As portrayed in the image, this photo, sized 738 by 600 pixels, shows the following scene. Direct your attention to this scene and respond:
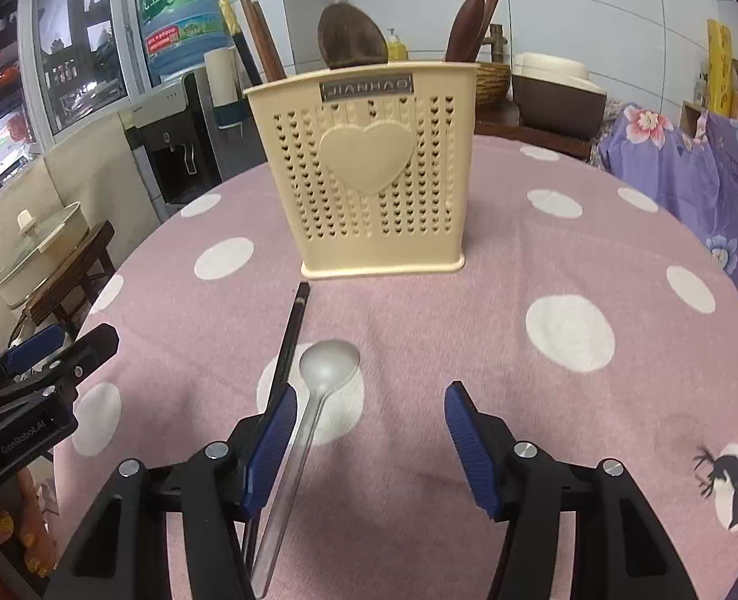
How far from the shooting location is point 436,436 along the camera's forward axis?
151 mm

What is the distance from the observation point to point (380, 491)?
0.133m

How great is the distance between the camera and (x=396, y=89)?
151 millimetres

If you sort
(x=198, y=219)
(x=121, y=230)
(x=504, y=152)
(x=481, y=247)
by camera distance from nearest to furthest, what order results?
(x=481, y=247) → (x=198, y=219) → (x=504, y=152) → (x=121, y=230)

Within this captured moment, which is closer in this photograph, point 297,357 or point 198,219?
point 297,357

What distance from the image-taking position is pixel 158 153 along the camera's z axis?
786mm

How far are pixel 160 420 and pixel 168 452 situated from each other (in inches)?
1.06

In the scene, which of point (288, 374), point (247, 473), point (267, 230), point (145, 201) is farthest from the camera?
point (145, 201)

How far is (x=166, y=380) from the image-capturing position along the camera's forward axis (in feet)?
0.637

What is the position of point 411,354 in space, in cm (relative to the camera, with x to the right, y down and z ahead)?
(2.6, 3.3, 19.2)

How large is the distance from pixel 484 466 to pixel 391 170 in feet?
0.564

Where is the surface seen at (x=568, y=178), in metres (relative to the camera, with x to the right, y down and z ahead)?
(0.286, -0.176, 0.367)

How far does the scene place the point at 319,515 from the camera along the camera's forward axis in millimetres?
126

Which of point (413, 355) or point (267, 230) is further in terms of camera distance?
point (267, 230)

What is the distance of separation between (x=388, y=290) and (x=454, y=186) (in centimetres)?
8.9

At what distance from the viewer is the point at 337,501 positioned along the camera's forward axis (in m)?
0.131

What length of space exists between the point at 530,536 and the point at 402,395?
0.418ft

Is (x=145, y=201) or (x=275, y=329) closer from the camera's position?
(x=275, y=329)

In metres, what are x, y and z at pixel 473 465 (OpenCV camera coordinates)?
(0.031, 0.049, 0.081)

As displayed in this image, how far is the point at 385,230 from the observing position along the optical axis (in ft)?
0.745

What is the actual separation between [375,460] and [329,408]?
4.0cm

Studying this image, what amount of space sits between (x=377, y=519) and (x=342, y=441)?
0.046 m

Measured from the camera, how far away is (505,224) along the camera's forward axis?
287mm
